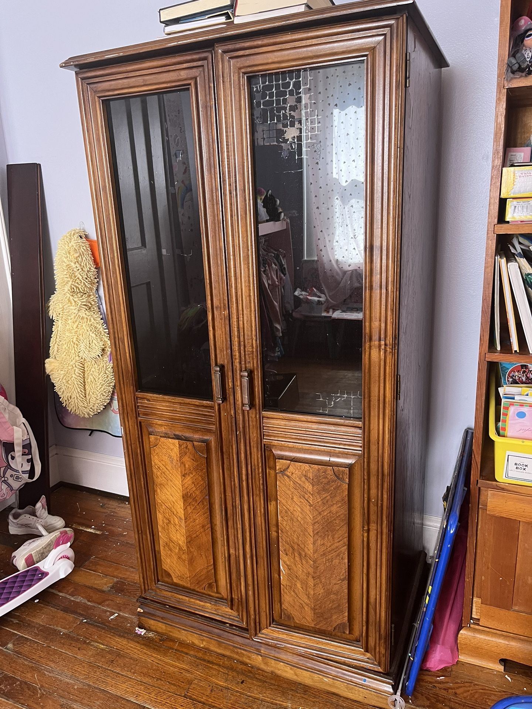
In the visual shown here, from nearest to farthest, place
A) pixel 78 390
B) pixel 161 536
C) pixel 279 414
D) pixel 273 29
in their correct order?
pixel 273 29 < pixel 279 414 < pixel 161 536 < pixel 78 390

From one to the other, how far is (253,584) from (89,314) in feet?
4.62

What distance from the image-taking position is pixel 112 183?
5.21 ft

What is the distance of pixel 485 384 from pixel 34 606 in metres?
1.84

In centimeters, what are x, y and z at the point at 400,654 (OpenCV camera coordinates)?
(41, 92, 171)

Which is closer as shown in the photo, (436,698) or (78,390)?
(436,698)

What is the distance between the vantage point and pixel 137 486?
6.09ft

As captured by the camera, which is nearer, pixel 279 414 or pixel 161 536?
pixel 279 414

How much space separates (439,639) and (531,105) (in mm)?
1682

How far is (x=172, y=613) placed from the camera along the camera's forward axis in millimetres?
1921

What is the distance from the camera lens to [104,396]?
2588 mm

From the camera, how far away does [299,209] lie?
1.42m

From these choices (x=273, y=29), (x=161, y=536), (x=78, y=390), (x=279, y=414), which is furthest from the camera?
(x=78, y=390)

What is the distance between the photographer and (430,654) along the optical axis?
5.84 ft

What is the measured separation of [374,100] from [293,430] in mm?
846

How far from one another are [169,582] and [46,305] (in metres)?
1.45

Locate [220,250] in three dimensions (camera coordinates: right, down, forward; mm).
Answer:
(-123, -278, 1495)

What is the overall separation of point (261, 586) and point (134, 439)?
0.61m

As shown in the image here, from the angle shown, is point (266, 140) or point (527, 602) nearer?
point (266, 140)

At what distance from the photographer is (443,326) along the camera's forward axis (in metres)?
1.99

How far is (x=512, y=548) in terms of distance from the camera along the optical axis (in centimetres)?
164

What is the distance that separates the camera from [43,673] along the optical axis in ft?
6.02

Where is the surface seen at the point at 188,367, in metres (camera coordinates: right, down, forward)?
(-0.23, 0.04, 1.69)
